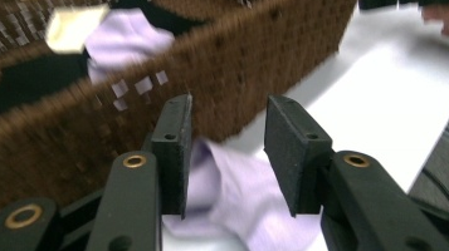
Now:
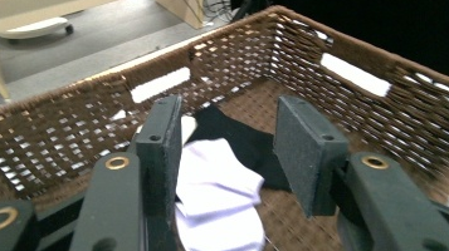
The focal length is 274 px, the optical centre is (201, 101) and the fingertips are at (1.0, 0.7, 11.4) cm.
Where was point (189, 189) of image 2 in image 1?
[104, 53]
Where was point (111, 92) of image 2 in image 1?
out of view
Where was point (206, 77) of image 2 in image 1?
out of view
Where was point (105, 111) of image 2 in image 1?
out of view
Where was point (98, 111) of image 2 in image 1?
out of view
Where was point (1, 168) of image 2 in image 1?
out of view
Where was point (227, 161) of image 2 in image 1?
[141, 27]
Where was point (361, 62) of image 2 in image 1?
out of view
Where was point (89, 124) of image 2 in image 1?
out of view
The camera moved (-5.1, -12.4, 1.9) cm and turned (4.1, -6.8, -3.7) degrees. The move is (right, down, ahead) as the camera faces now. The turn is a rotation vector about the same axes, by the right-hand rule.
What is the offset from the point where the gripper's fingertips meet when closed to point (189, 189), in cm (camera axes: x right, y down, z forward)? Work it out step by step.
Match in image 1: (104, 53)
Lens distortion: small
Without the rotation = (104, 53) rotated by (-4.1, 6.8, 3.7) degrees = (143, 69)
Disparity in y = 69 - 189 = -120 px
Pixels from centre = 69 - 101 = -32 px
Depth = (focal length * move down - pixels from centre * move ahead) / disparity = (274 * (-12.4) - (-32) * 1.9) / (-120) = (-3397.6 - (-60.8)) / (-120) = -3336.8 / (-120) = 27.8 cm
Right of the camera = (x - centre x) * depth / focal length = (189 - 201) * 27.8 / 274 = -1.2 cm
Down from the camera = (y - centre y) * depth / focal length = (189 - 101) * 27.8 / 274 = 8.9 cm
Offset = (right, down, depth) - fingertips = (-1.2, 8.9, 27.8) - (1.0, 0.7, 11.4) = (-2.2, 8.2, 16.4) cm
Would closing now pinch that exact spot? no
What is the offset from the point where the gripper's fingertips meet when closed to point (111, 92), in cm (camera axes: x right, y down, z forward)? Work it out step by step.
Match in image 1: out of view, so can't triangulate
Depth: about 28.8 cm
Right of the camera = (x - centre x) * depth / focal length = (111 - 201) * 28.8 / 274 = -9.5 cm
Down from the camera = (y - centre y) * depth / focal length = (92 - 101) * 28.8 / 274 = -0.9 cm
Offset = (right, down, depth) - fingertips = (-9.5, -0.9, 28.8) - (1.0, 0.7, 11.4) = (-10.5, -1.6, 17.4) cm
Would closing now pinch that exact spot? no
